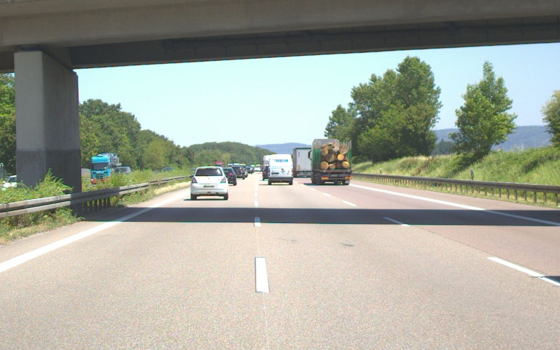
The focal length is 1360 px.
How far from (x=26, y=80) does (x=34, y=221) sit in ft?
32.5

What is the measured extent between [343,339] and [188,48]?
34661 mm

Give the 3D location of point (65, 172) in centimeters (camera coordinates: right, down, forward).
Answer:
(-664, -8, 4187)

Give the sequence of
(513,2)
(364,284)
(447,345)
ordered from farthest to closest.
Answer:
(513,2) → (364,284) → (447,345)

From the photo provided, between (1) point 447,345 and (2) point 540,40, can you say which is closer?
(1) point 447,345

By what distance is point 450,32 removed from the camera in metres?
43.3

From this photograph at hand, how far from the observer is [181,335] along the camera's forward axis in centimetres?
1229

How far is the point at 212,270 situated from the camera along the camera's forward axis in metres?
19.8

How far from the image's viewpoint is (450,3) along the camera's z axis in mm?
36801

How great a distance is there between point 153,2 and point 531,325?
27.2m

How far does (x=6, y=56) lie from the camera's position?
48.6 meters

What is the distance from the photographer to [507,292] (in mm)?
16624

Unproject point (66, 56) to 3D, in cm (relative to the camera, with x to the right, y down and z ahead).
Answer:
(-700, -385, 4432)

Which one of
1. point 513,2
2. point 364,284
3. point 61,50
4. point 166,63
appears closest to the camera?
point 364,284

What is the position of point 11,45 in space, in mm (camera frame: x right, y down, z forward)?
(-8175, -3917, 41131)

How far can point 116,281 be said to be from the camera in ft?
58.8

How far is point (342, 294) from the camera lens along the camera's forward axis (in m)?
16.3

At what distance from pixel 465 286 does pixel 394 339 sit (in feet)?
18.0

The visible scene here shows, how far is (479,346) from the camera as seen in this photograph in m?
11.6

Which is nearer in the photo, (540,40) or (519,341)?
(519,341)

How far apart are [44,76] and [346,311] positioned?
27.9 m

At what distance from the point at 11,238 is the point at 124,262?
602cm

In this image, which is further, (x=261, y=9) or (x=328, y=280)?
(x=261, y=9)
